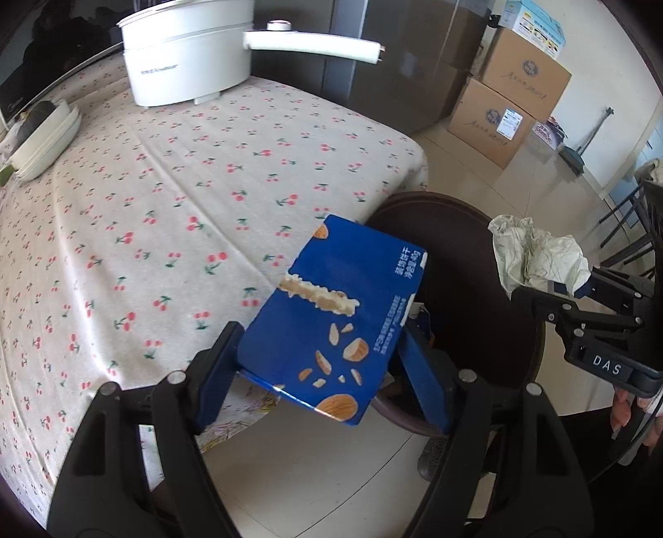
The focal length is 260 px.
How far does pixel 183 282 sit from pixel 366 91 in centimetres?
49.6

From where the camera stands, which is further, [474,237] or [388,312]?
[474,237]

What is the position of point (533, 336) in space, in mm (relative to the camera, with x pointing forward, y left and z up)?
(204, -241, -86)

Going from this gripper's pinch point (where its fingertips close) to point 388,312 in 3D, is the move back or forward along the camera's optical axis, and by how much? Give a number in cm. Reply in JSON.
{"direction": "back", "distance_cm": 2.8}

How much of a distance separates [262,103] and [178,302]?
0.294m

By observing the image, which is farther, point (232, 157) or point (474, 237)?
point (474, 237)

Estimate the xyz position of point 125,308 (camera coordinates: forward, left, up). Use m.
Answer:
(0.132, 0.131, -0.032)

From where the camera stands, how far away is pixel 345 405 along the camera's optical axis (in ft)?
0.272

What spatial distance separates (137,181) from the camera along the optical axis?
0.198m

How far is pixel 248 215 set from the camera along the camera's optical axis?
185mm

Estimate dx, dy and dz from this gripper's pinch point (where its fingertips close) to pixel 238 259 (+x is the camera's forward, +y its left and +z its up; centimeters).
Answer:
(3.2, 5.5, 3.6)

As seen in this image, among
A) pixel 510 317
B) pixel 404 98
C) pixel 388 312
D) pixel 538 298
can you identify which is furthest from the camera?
pixel 404 98

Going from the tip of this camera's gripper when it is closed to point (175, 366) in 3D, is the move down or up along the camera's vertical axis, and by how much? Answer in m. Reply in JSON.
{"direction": "down", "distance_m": 0.026}

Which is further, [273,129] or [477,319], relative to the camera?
[477,319]

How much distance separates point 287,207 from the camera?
0.193 meters

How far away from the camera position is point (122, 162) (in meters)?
0.214

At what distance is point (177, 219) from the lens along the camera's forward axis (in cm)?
17.7

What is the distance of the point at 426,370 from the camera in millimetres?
80

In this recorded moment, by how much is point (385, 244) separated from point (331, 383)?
70mm

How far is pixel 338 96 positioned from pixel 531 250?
450 mm

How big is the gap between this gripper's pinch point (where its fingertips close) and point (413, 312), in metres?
0.315

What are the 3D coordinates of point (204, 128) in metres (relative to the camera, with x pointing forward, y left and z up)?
(0.257, 0.141, 0.162)

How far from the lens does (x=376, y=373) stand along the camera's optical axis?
8.9 centimetres

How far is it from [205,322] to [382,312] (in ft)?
0.329

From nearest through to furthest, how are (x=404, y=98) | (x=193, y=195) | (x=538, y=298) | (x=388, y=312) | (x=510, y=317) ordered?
(x=388, y=312)
(x=538, y=298)
(x=193, y=195)
(x=510, y=317)
(x=404, y=98)

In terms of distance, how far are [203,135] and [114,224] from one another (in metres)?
0.146

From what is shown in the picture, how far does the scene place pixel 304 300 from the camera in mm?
108
